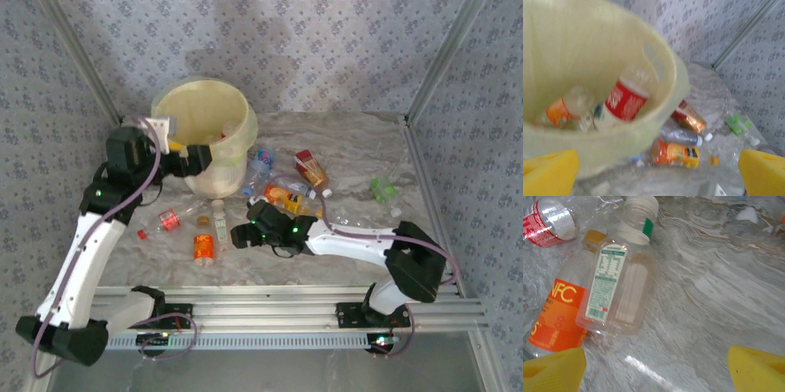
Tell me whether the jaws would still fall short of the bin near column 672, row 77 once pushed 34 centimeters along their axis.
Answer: no
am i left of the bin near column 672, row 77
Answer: yes
